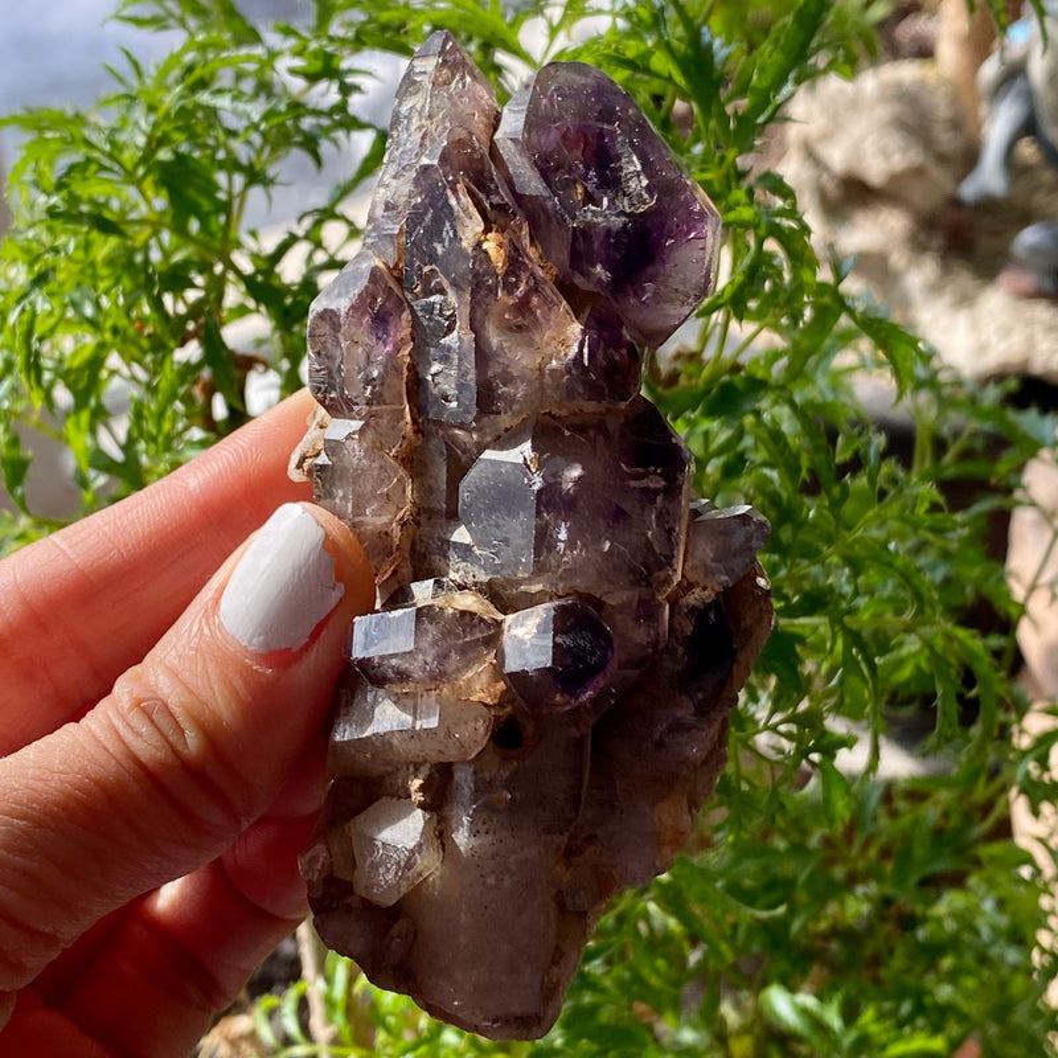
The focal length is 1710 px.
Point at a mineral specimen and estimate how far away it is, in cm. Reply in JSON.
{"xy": [517, 541], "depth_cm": 16.3}
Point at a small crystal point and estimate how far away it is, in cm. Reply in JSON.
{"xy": [425, 642], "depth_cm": 16.4}
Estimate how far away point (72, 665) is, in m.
0.207
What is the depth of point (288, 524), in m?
0.167
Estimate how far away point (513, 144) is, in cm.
16.0
